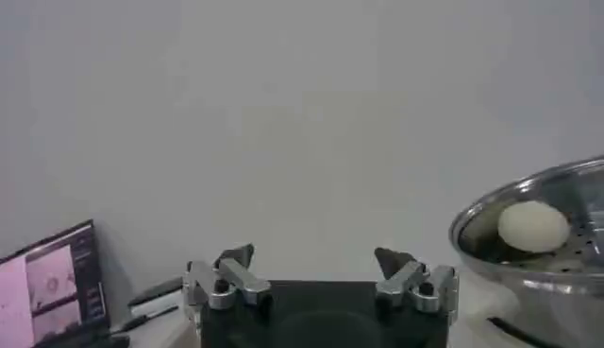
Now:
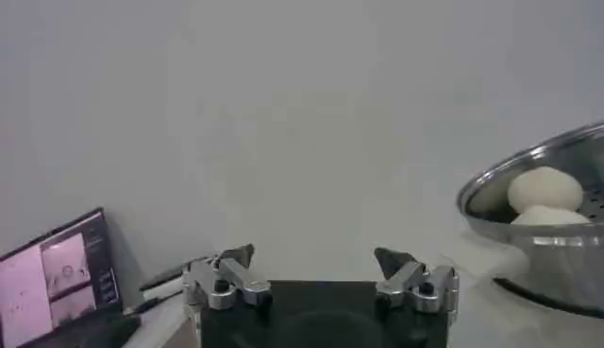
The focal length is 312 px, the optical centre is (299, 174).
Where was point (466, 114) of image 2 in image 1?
[458, 141]
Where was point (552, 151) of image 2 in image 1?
[539, 185]
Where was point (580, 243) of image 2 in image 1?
[567, 290]
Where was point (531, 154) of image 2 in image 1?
[520, 187]
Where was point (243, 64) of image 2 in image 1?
[242, 83]
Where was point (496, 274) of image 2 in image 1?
[487, 312]
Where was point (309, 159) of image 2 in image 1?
[303, 178]
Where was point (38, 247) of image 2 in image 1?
[23, 258]
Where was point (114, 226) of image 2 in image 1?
[104, 239]
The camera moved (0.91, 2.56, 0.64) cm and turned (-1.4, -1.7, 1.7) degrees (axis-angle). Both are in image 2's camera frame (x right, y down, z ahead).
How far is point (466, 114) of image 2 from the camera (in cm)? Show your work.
Match in image 1: (458, 141)
Lens distortion: small
With the camera's turn undone = (458, 141) rotated by (1.4, 1.7, -1.7) degrees = (469, 128)
Parallax in y = 128 - 114 = 14 px
Pixels from centre = 128 - 174 = -46 px
Depth = (focal length * move down - pixels from centre * move ahead) / parallax = (312 * 2.56 - (-46) * 0.64) / 14 = (798.72 - (-29.44)) / 14 = 828.16 / 14 = 59.2 cm
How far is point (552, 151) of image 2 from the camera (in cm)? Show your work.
Match in image 1: (539, 185)
Lens distortion: small
With the camera's turn undone = (539, 185) rotated by (1.4, 1.7, -1.7) degrees = (554, 170)
Parallax in y = 170 - 151 = 19 px
Pixels from centre = 170 - 174 = -4 px
Depth = (focal length * move down - pixels from centre * move ahead) / parallax = (312 * 2.56 - (-4) * 0.64) / 19 = (798.72 - (-2.56)) / 19 = 801.28 / 19 = 42.2 cm
